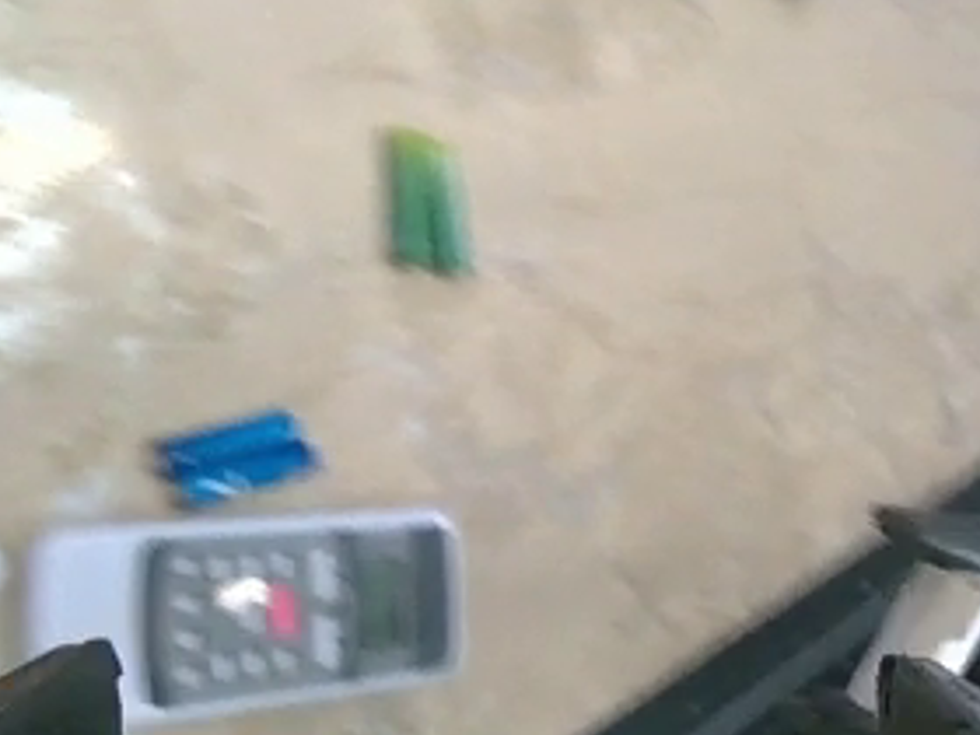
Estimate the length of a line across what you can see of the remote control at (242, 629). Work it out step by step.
Actual size ~ 5.1 cm
Edges: (237, 521), (247, 707)
Size in the image = sqrt((247 - 237)**2 + (707 - 521)**2) = 186 px
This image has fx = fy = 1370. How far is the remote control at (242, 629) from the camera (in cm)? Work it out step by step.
Depth = focal length * actual size / size in the image = 1370 * 5.1 / 186 = 37.6 cm
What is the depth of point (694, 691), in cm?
51.6
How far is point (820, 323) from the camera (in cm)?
58.2
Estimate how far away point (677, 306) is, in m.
0.521
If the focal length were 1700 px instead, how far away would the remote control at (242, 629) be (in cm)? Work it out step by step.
Depth = focal length * actual size / size in the image = 1700 * 5.1 / 186 = 46.6 cm
